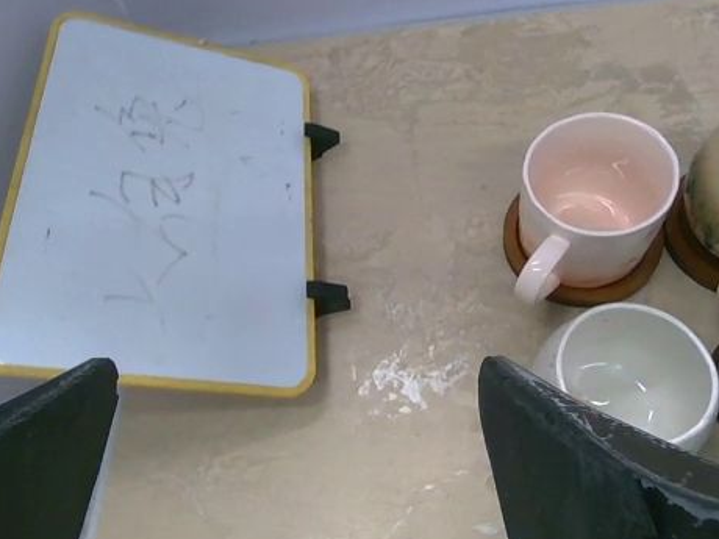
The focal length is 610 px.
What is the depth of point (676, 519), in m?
0.065
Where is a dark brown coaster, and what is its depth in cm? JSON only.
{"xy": [574, 297], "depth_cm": 41.6}
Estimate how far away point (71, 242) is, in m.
0.394
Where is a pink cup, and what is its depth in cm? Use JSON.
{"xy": [600, 172], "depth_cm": 40.0}
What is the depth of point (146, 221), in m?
0.422
